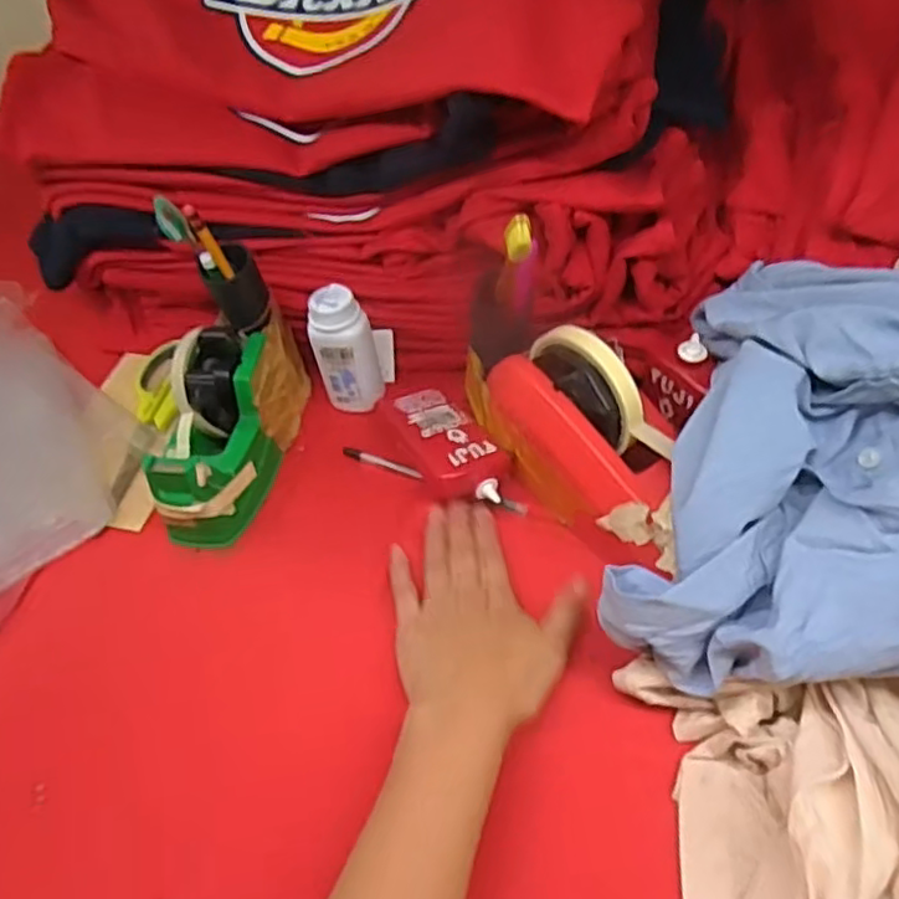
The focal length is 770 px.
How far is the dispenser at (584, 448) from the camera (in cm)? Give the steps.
Edges: (543, 334), (652, 508)
True size ≈ 13.1 cm
Size in the image = √((652 − 543)² + (508 − 334)²) = 205 px
Distance from the camera = focal length × true size / size in the image = 770 × 13.1 / 205 = 49.2 cm
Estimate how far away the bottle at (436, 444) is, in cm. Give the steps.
Edges: (383, 399), (477, 492)
True size ≈ 9.3 cm
Size in the image = √((477 − 383)² + (492 − 399)²) = 132 px
Distance from the camera = focal length × true size / size in the image = 770 × 9.3 / 132 = 54.3 cm
